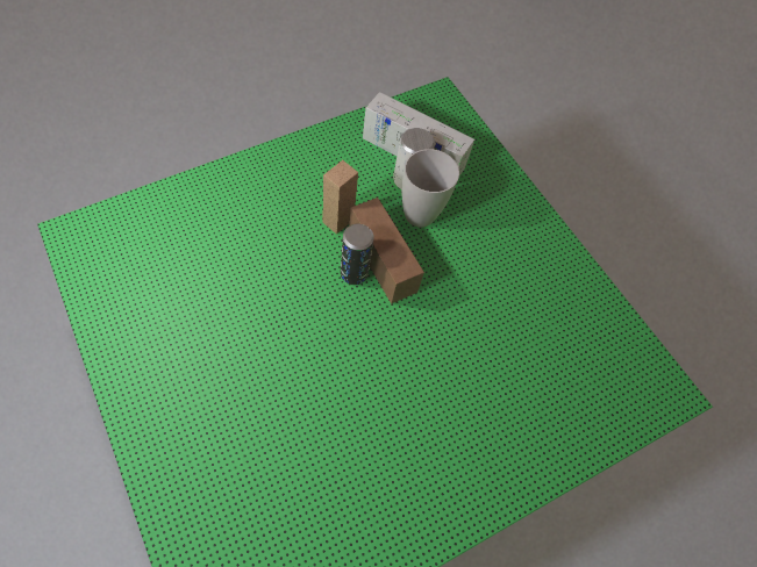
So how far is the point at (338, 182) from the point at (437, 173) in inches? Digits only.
8.6
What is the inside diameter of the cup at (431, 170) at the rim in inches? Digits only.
3.7
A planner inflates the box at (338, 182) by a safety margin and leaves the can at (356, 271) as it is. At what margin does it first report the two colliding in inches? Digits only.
2.6
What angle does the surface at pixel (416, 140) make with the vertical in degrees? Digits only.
90
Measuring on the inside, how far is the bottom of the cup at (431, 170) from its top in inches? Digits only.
5.3
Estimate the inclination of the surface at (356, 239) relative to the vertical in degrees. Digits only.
88
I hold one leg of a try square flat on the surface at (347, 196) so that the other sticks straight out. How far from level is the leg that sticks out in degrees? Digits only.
0
